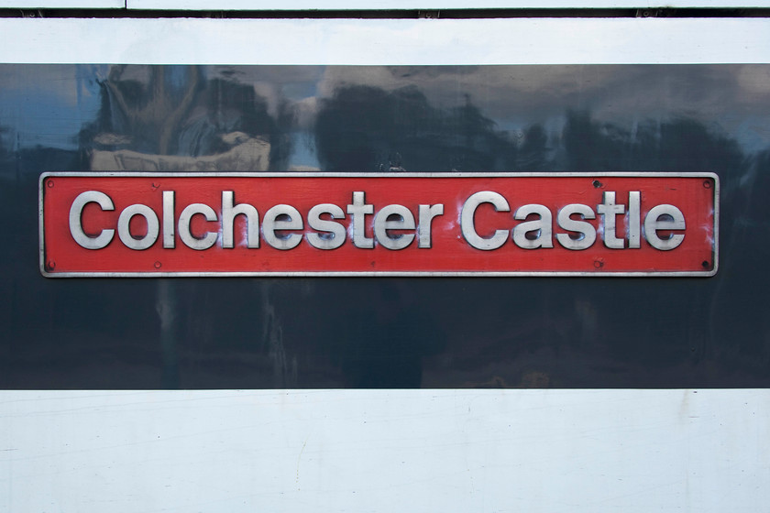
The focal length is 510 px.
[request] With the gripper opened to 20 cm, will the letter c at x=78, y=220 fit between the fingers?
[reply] Yes.
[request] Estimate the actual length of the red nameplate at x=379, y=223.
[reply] 164 cm.
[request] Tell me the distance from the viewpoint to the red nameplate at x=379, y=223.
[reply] 124 cm.
